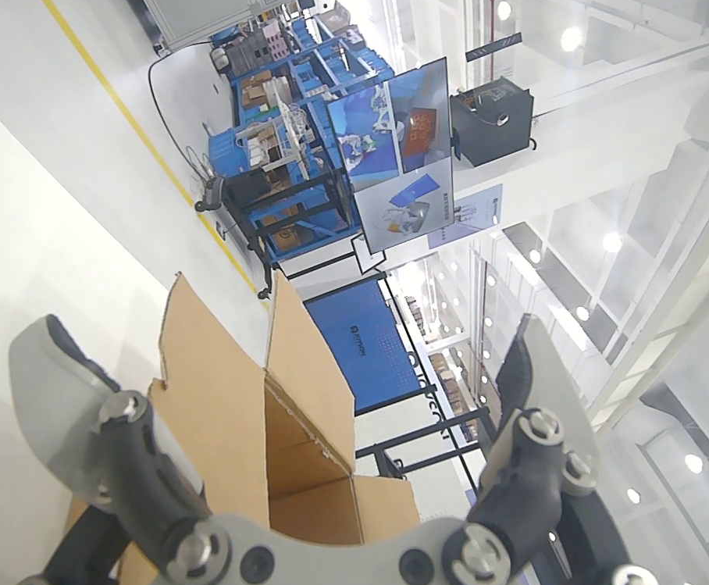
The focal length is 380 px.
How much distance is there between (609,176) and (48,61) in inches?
187.99

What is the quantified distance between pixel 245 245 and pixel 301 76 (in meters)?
2.33

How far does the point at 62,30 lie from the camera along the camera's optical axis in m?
1.59

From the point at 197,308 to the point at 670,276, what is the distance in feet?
18.39

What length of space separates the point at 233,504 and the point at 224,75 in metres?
5.24

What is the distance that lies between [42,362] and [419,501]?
10.907ft

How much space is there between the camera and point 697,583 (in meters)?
4.38

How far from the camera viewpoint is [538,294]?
5431 mm

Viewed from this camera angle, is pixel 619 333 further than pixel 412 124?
Yes

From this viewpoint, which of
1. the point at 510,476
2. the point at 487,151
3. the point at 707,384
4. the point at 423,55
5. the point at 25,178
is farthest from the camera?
the point at 423,55

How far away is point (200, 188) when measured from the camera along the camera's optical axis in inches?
103.80

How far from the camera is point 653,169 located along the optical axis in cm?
413.6

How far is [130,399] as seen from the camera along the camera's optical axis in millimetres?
79

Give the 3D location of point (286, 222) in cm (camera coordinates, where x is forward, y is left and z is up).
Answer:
(308.1, 56.4, 57.2)

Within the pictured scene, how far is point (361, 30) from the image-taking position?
5.43 m

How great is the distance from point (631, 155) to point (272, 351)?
4859 mm

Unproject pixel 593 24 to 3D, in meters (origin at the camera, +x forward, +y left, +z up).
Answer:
(4.074, -2.637, 2.947)

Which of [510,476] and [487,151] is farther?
[487,151]

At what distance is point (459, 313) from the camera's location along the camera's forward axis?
5.90 m

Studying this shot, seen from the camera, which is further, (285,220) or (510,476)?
(285,220)

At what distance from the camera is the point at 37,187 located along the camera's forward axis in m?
0.32

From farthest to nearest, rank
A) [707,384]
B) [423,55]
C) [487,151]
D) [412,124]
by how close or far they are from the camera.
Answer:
[423,55] → [707,384] → [487,151] → [412,124]

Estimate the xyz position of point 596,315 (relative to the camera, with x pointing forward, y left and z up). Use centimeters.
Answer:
(525.9, -338.4, -31.6)
